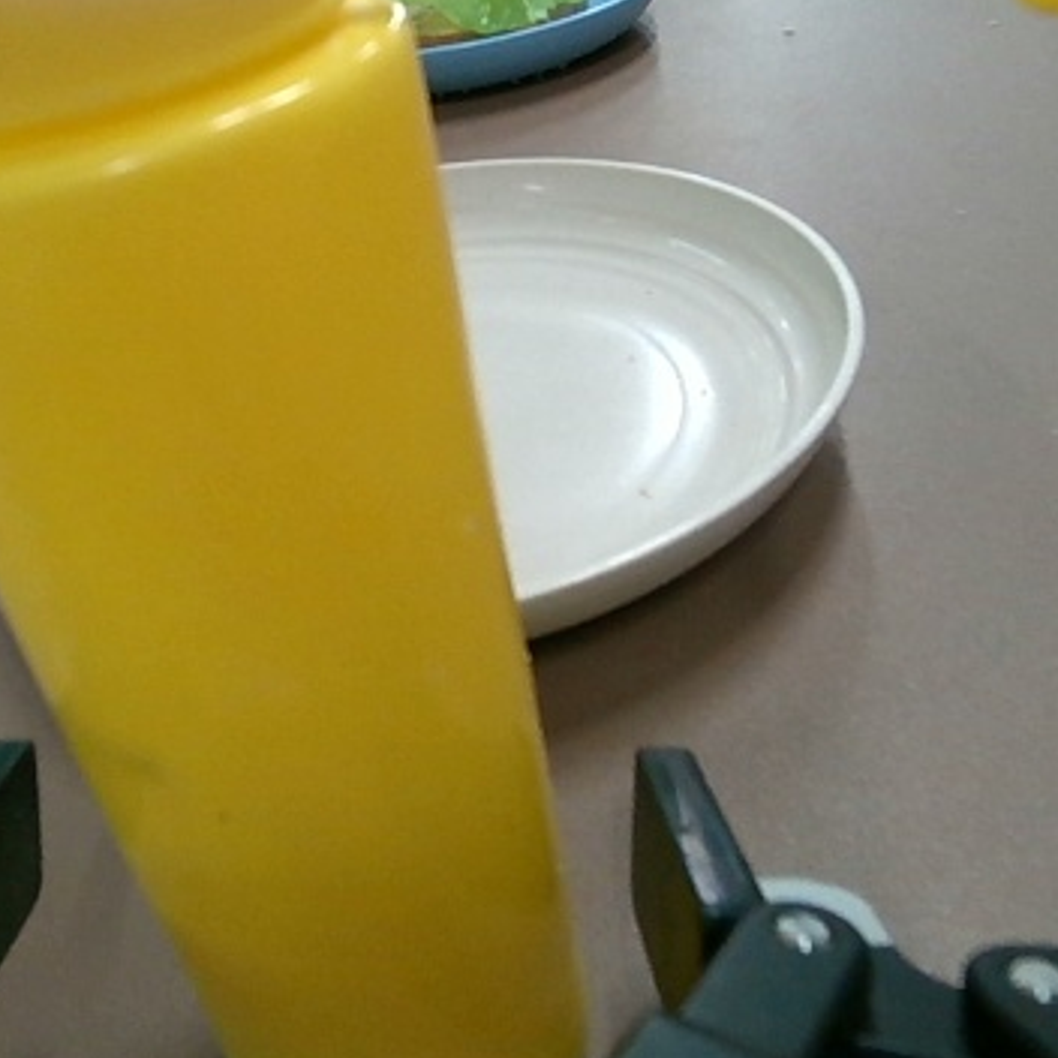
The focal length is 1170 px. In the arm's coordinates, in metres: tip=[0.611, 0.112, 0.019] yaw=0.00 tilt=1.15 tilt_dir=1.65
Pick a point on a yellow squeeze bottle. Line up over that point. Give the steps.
Yellow squeeze bottle: pixel (124, 187)
Spot straight below the gripper: (382, 894)
Gap right in the picture ≈ 0.012 m, after correcting for the viewing angle (in raw pixels, the point is left of the landing spot)
Gap up in the picture ≈ -0.046 m, after correcting for the viewing angle (in raw pixels, the point is above the landing spot)
Picture right, in the arm's axes = (cos(yaw), sin(yaw)) = (cos(0.00), sin(0.00)) = (1.000, 0.000)
Picture up, in the arm's axes = (-sin(yaw), cos(yaw)) = (0.000, 1.000)
Move = gap right × picture right + gap up × picture up = 0.012 × (1.000, 0.000) + (-0.046) × (0.000, 1.000) = (0.012, -0.046) m
Goal = tip + move = (0.611, 0.112) + (0.012, -0.046) = (0.623, 0.066) m
Length of the move = √(0.012² + (-0.046)²) = 0.048 m
Lined up to begin with (within 0.02 m)? 0.048 ≥ 0.02, so no
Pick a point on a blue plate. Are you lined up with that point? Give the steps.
Blue plate: pixel (464, 67)
Spot straight below the gripper: (382, 894)
Gap right in the picture ≈ 0.033 m
Gap up in the picture ≈ 0.356 m
Picture right, in the arm's axes = (cos(yaw), sin(yaw)) = (cos(0.00), sin(0.00)) = (1.000, 0.000)
Picture up, in the arm's axes = (-sin(yaw), cos(yaw)) = (0.000, 1.000)
Move = gap right × picture right + gap up × picture up = 0.033 × (1.000, 0.000) + 0.356 × (0.000, 1.000) = (0.033, 0.356) m
Goal = tip + move = (0.611, 0.112) + (0.033, 0.356) = (0.644, 0.468) m
Length of the move = √(0.033² + 0.356²) = 0.358 m
Lined up (within 0.02 m)? 0.358 ≥ 0.02, so no
